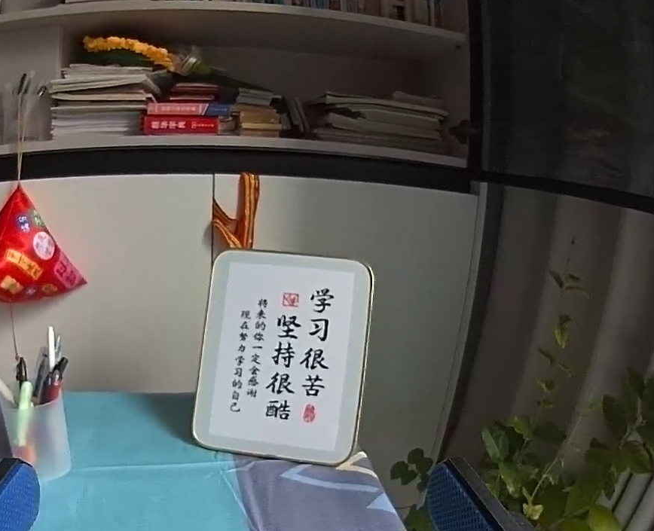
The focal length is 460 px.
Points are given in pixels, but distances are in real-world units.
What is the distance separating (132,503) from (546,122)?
32.92 inches

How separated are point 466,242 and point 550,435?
0.45 m

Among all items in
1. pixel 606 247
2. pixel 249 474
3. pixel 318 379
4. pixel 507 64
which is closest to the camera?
pixel 249 474

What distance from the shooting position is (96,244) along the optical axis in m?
0.74

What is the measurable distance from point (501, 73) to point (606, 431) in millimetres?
674

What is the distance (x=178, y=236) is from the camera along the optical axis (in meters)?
0.78

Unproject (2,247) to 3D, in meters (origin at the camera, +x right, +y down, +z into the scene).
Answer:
(-0.487, -0.042, 0.583)

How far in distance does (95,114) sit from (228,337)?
529mm

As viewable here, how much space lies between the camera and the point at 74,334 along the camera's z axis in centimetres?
76.2

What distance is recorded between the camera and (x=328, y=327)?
1.761 feet

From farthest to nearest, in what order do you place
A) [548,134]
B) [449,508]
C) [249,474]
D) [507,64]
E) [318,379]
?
1. [507,64]
2. [548,134]
3. [318,379]
4. [249,474]
5. [449,508]

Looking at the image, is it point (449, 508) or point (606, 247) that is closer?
point (449, 508)

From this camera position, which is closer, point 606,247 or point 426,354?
point 606,247

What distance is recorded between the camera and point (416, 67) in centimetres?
112.2

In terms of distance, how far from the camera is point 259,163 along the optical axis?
31.98 inches

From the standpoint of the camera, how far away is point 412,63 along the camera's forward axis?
1121 mm

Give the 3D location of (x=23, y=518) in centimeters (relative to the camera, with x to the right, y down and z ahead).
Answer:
(-6.9, 5.9, 7.9)

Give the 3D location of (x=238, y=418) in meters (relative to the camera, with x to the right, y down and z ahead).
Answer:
(-0.100, 0.177, 0.510)

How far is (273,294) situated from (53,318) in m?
0.48

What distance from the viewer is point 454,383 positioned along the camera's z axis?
39.36 inches

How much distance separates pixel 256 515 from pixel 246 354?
19.0cm

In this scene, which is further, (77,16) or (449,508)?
(77,16)

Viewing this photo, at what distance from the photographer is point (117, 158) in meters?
0.74
